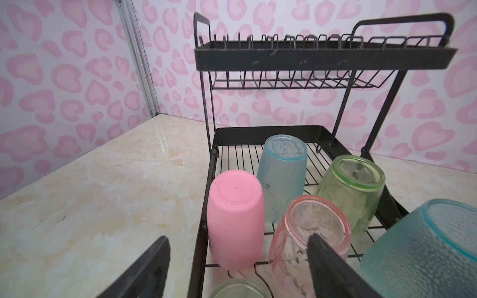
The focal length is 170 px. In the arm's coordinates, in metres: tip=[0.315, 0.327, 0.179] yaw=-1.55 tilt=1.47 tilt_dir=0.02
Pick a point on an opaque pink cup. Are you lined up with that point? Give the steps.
Opaque pink cup: pixel (236, 206)
Where the gripper would land, going straight down: (239, 284)
Gap right in the image ≈ -0.003 m
Gap up in the image ≈ 0.060 m
Image right, in the arm's axes = (cos(yaw), sin(yaw)) = (cos(-1.55), sin(-1.55)) = (0.021, -1.000)
Image up, in the arm's axes = (-sin(yaw), cos(yaw)) = (1.000, 0.021)
Move = gap right × image right + gap up × image up = -0.003 × (0.021, -1.000) + 0.060 × (1.000, 0.021) = (0.060, 0.004) m
Target = tip + move = (0.315, 0.327) + (0.060, 0.004) = (0.375, 0.331) m
Length of the move = √(0.060² + 0.004²) = 0.060 m
Lined up (within 0.02 m)? 0.060 ≥ 0.02, so no
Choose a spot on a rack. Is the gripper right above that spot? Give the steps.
Rack: pixel (335, 61)
Where the gripper would land, going straight down: (239, 284)
Gap right in the image ≈ 0.099 m
Gap up in the image ≈ 0.128 m
Image right, in the arm's axes = (cos(yaw), sin(yaw)) = (cos(-1.55), sin(-1.55)) = (0.021, -1.000)
Image up, in the arm's axes = (-sin(yaw), cos(yaw)) = (1.000, 0.021)
Move = gap right × image right + gap up × image up = 0.099 × (0.021, -1.000) + 0.128 × (1.000, 0.021) = (0.130, -0.096) m
Target = tip + move = (0.315, 0.327) + (0.130, -0.096) = (0.445, 0.231) m
Length of the move = √(0.130² + (-0.096)²) = 0.162 m
Lined up (within 0.02 m)? 0.162 ≥ 0.02, so no
